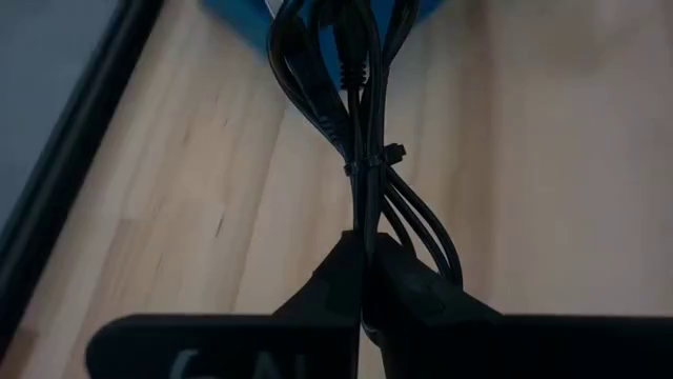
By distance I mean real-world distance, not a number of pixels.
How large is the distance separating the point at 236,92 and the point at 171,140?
57 mm

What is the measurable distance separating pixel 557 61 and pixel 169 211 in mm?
281

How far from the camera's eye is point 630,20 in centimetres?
23.8

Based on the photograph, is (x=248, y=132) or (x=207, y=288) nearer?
(x=207, y=288)

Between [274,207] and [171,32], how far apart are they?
7.18 inches

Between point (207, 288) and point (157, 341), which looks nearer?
point (157, 341)

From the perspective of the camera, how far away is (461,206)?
0.205m

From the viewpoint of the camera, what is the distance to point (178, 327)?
34 mm

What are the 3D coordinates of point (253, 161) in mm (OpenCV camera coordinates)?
(-57, -21, 229)

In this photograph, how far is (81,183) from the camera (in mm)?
236

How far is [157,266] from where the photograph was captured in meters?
0.210

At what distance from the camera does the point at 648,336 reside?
0.035 metres

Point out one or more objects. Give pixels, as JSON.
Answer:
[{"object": "black coiled USB-C cable", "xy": [358, 117]}, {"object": "tie", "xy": [370, 162]}]

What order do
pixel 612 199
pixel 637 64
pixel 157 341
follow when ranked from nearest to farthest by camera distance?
pixel 157 341
pixel 612 199
pixel 637 64

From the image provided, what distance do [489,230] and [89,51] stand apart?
31.6cm

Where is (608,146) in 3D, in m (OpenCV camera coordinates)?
(0.167, -0.029, 0.209)

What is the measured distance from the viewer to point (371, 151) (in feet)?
0.335

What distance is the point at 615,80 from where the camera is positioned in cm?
22.4
